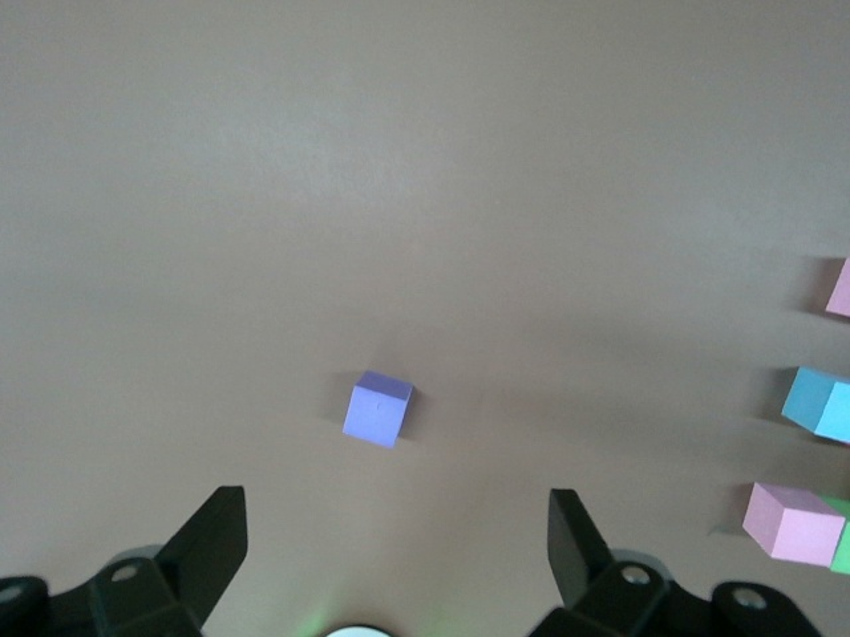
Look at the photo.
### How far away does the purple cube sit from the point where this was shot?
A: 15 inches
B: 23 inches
B

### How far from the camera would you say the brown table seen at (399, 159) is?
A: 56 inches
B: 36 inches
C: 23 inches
C

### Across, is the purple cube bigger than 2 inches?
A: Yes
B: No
A

